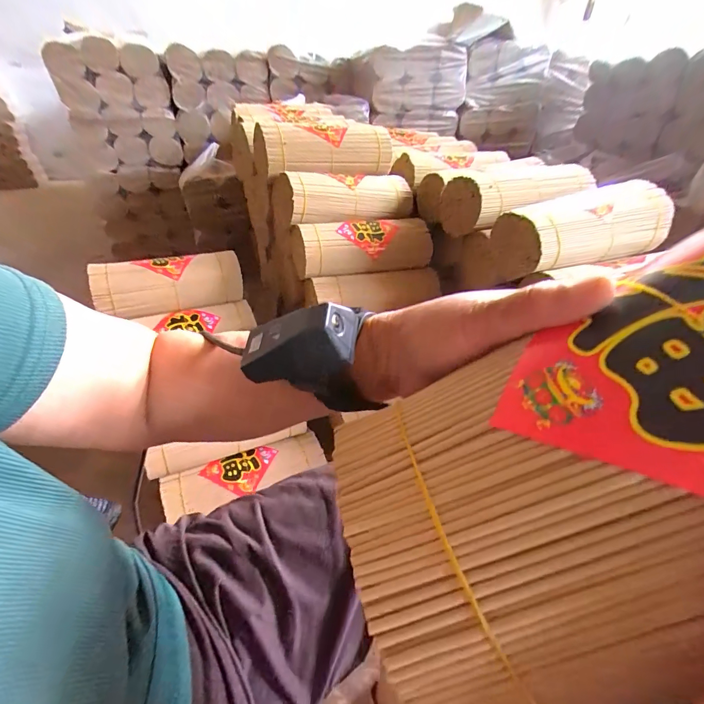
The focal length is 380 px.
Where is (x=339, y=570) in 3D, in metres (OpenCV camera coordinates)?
(-0.010, 0.178, 0.309)

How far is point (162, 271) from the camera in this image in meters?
0.856

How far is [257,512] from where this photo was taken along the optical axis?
330mm

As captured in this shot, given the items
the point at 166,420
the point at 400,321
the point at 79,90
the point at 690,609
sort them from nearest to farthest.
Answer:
1. the point at 690,609
2. the point at 400,321
3. the point at 166,420
4. the point at 79,90

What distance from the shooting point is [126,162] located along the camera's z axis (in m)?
1.673

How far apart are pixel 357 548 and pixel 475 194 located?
32.18 inches

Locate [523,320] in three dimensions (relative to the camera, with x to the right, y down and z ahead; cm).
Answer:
(7.9, -1.4, 17.4)

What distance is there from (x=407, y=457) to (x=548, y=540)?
2.30 inches

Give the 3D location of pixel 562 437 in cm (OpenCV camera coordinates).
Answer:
(7.5, 3.0, 13.6)

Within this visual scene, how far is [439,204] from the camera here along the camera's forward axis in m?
0.931

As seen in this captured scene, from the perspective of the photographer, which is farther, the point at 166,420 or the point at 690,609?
the point at 166,420

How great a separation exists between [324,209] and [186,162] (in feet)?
3.950

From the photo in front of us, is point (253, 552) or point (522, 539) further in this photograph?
point (253, 552)

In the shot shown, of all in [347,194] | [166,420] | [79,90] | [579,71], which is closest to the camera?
[166,420]

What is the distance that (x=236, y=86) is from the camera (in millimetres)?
1636

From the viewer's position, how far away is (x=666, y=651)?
113 mm

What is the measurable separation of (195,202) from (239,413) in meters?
1.681

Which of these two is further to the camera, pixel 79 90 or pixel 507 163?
pixel 79 90

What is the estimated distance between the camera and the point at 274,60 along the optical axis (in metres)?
1.572

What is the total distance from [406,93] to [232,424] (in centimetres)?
171.8

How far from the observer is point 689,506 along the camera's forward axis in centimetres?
11.4

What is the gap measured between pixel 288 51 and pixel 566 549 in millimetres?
1956

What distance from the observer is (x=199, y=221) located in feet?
5.728
